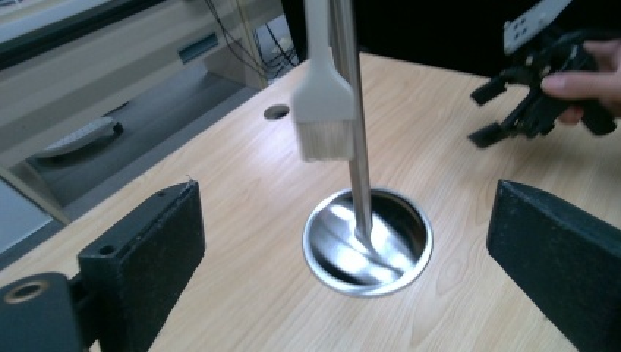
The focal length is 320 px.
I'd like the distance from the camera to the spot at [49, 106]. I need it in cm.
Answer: around 116.4 cm
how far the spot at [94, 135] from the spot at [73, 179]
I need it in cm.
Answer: around 25.5 cm
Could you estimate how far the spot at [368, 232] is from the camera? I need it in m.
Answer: around 0.354 m
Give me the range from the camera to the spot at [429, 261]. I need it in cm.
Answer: around 33.5 cm
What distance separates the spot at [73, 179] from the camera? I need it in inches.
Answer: around 61.9 in
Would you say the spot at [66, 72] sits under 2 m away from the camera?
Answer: yes
